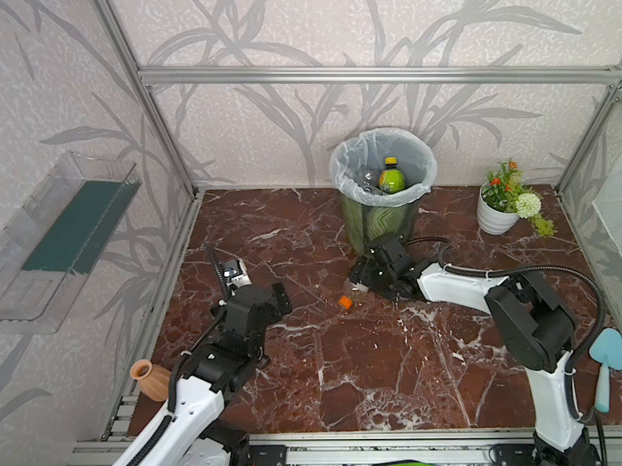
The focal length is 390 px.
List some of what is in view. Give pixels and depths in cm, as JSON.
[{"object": "white pot with flowers", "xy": [505, 197], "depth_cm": 102.9}]
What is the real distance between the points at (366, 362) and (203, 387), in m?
0.431
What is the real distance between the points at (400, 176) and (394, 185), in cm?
2.9
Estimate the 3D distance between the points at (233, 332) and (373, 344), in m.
0.402
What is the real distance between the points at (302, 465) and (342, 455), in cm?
8.1
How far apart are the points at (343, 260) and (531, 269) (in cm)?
57.5
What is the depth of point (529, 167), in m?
1.217
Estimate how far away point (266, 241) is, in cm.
110.4
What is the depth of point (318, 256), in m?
1.074
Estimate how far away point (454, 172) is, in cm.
123.5
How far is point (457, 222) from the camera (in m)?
1.150
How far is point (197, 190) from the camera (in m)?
1.256
